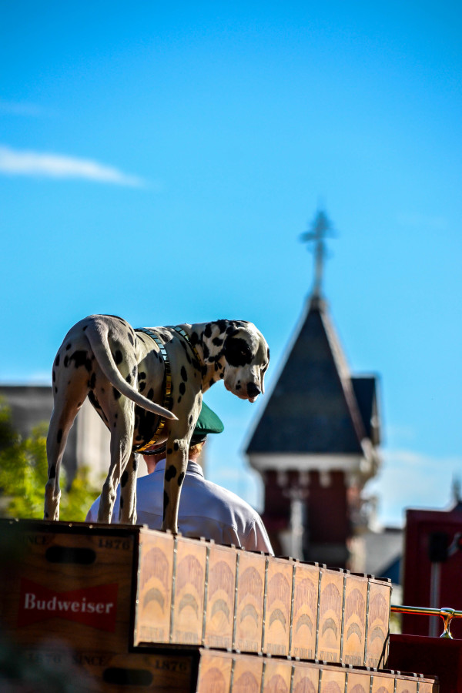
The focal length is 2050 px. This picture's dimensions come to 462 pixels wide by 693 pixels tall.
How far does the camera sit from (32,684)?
23.4 ft

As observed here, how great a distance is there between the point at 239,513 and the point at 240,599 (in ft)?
7.09

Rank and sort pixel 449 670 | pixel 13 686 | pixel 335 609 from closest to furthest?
1. pixel 13 686
2. pixel 335 609
3. pixel 449 670

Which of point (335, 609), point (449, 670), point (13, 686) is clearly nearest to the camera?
point (13, 686)

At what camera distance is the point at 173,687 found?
718 cm

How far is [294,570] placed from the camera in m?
8.67

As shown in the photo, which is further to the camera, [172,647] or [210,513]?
[210,513]

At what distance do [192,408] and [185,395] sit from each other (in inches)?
3.0

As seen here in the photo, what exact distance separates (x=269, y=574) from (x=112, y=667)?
137 centimetres

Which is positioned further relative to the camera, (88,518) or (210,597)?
(88,518)

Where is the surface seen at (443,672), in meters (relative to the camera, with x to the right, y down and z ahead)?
(1.17, 1.79, 11.25)

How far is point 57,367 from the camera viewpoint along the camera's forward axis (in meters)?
8.60

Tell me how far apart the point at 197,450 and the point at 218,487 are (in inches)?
26.4

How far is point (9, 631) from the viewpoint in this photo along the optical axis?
7.26m

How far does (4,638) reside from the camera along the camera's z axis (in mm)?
7250

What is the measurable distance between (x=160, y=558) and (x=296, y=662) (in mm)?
1176

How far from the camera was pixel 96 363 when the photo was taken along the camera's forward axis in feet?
27.5

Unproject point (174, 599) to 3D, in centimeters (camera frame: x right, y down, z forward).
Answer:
(-21, 92, 748)

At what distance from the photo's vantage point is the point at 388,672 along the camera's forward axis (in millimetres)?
9497

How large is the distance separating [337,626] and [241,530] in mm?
1141

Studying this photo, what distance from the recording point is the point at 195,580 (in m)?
7.68

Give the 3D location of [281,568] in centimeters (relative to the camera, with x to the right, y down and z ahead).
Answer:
(21, 92, 850)
